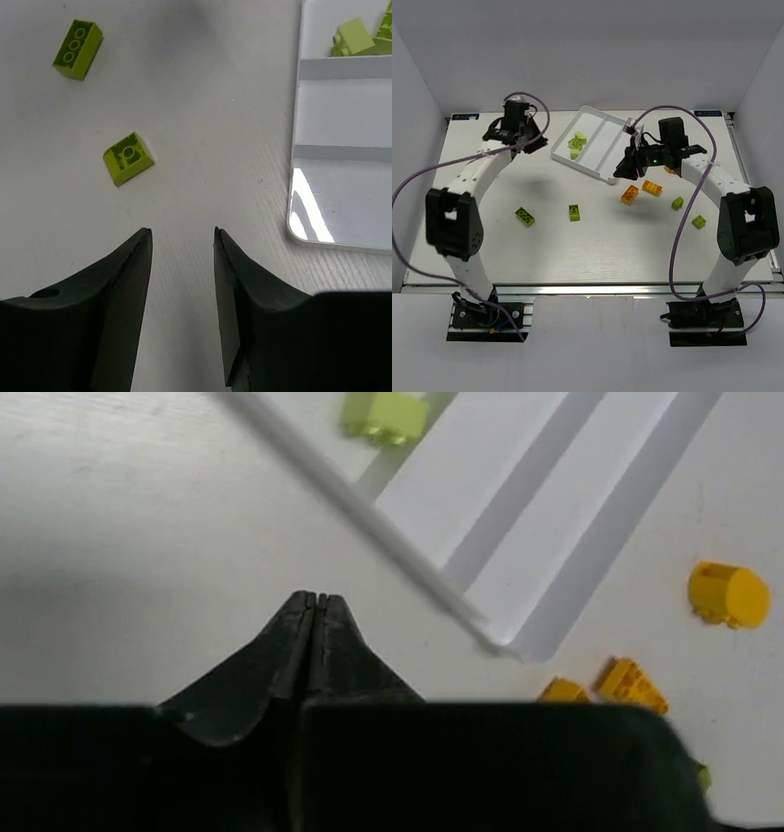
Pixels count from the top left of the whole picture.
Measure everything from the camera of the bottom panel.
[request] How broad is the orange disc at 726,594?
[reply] roughly 5 centimetres
